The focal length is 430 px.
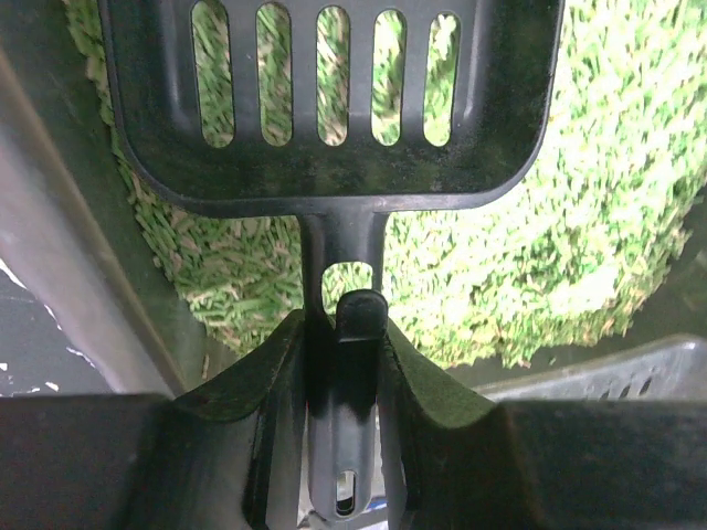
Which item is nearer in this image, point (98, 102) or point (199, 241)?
point (98, 102)

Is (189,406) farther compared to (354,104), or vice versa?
(354,104)

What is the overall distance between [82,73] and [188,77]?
0.025m

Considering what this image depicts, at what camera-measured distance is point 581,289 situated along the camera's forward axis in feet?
0.590

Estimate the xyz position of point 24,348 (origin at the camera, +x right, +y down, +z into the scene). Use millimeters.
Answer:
(-146, 37, 194)

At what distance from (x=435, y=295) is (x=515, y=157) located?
85mm

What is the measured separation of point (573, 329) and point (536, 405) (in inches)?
9.36

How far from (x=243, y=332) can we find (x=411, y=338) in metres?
0.077

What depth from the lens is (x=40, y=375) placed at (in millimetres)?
208

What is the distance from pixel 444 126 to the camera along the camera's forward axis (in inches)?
5.33

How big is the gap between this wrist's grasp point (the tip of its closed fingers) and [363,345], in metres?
0.032

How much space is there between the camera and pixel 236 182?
0.350 feet

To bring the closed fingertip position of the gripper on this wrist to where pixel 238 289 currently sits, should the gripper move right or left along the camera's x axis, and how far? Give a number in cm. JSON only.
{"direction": "left", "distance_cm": 3.8}

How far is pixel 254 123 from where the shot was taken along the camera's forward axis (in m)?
0.120

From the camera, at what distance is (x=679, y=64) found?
0.147m

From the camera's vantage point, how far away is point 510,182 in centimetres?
11.3

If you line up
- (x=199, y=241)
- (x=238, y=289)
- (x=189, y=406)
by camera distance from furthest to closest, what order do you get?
(x=238, y=289) → (x=199, y=241) → (x=189, y=406)

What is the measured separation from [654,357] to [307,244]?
0.527 feet

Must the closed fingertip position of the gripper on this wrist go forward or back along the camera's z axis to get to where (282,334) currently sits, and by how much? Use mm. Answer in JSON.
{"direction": "back", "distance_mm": 29}

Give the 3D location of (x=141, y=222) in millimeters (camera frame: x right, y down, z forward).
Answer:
(-61, -14, 128)

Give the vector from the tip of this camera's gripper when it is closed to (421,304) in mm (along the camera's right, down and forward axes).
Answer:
(35, -3, 41)

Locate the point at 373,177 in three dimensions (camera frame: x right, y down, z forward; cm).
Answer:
(0.7, -2.4, 11.4)

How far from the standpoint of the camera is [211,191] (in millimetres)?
101

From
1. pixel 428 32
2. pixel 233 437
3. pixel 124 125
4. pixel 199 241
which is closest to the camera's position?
pixel 233 437

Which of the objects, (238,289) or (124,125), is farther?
(238,289)

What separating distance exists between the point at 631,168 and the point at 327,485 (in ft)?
0.539

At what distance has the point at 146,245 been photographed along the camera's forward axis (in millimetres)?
131
